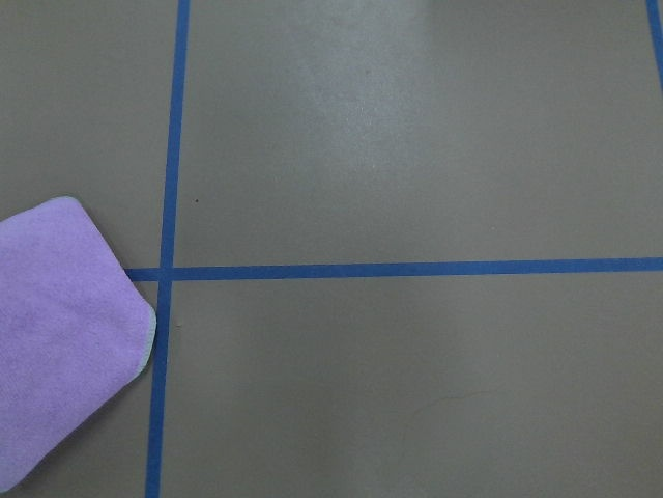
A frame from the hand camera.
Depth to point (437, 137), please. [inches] Approximately 15.0 inches.
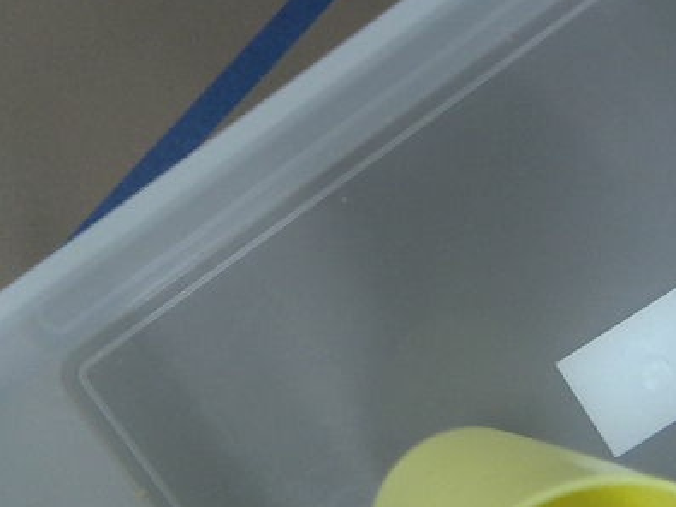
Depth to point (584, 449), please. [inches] Approximately 9.7 inches.
